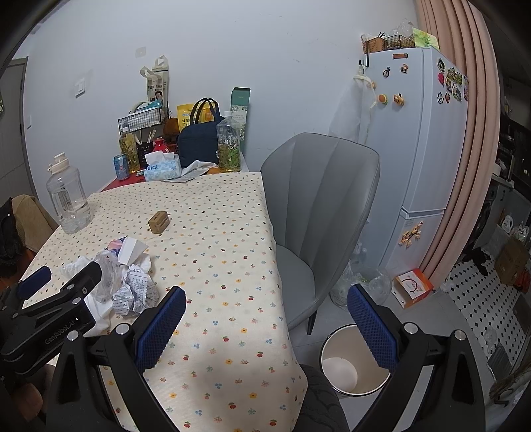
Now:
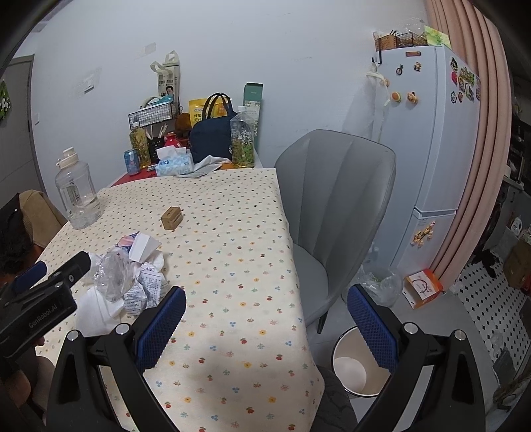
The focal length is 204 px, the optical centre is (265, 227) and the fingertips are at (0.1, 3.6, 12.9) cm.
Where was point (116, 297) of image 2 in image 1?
[106, 298]
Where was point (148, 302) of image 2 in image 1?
[135, 302]
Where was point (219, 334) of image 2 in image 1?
[202, 332]
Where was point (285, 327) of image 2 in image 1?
[266, 325]
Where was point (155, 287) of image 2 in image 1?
[141, 287]
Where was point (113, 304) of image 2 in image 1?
[103, 304]
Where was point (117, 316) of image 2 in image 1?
[107, 317]
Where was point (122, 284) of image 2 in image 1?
[111, 285]
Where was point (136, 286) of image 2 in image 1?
[124, 287]
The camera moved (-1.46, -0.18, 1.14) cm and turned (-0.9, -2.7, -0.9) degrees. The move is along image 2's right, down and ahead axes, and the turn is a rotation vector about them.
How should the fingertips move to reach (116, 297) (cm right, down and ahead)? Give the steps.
In image 1: (106, 298)
Lens distortion: too large to triangulate
Estimated depth ≈ 23.4 cm
Right of the camera ≈ -22.3 cm
Down from the camera ≈ 10.5 cm
Offset = (right, down, depth) − fingertips = (-22.3, 10.5, 23.4) − (0.1, 3.6, 12.9) = (-22.4, 6.9, 10.5) cm
Would closing now pinch that exact spot? no
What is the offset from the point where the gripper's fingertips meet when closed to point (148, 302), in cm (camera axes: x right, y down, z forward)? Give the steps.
In image 1: (135, 302)
Lens distortion: too large to triangulate
Estimated depth ≈ 21.6 cm
Right of the camera ≈ -14.9 cm
Down from the camera ≈ 9.4 cm
Offset = (right, down, depth) − fingertips = (-14.9, 9.4, 21.6) − (0.1, 3.6, 12.9) = (-15.0, 5.8, 8.7) cm
Would closing now pinch that exact spot? no
